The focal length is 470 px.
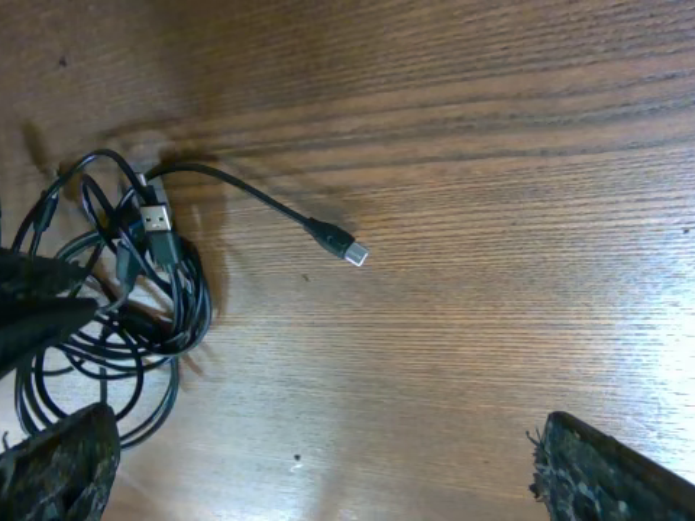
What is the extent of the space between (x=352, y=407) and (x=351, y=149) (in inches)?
5.51

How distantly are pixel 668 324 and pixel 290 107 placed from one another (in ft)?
0.56

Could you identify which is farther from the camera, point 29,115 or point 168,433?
point 168,433

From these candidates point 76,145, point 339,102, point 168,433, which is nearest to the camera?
point 339,102

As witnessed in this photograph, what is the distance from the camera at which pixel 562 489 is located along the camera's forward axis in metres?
0.09

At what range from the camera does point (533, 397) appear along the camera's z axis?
0.710 feet

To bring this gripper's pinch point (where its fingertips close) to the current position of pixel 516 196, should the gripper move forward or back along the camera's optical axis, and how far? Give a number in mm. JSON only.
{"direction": "forward", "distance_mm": 83}

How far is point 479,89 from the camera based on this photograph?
16.6cm

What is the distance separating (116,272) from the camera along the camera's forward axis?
25.0cm

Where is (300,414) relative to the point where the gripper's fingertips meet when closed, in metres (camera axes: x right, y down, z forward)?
(-0.024, 0.054, 0.175)

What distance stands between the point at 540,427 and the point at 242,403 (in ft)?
0.54

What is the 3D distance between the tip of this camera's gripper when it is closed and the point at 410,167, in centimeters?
11.9

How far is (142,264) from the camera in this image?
23.9 cm

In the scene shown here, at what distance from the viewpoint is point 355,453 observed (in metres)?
0.27

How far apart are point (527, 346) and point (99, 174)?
223 mm

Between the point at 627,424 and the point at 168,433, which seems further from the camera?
the point at 168,433

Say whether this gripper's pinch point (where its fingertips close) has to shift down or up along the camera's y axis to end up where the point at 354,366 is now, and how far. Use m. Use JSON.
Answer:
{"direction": "down", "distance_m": 0.020}

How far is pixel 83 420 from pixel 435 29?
15.5 centimetres

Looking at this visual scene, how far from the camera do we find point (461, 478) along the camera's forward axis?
25.4cm

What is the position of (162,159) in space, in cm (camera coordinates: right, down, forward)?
(-8.8, -4.8, 22.0)

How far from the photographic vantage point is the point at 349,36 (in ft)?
0.56

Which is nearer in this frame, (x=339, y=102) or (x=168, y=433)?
(x=339, y=102)

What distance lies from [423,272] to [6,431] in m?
0.41

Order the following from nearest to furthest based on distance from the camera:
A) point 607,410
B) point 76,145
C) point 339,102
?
point 339,102, point 607,410, point 76,145

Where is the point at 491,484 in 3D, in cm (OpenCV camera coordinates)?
(7.6, 11.8, 24.9)

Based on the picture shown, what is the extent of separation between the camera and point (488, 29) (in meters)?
0.16

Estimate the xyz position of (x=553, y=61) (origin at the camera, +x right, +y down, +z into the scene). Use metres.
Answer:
(0.068, -0.065, 0.155)
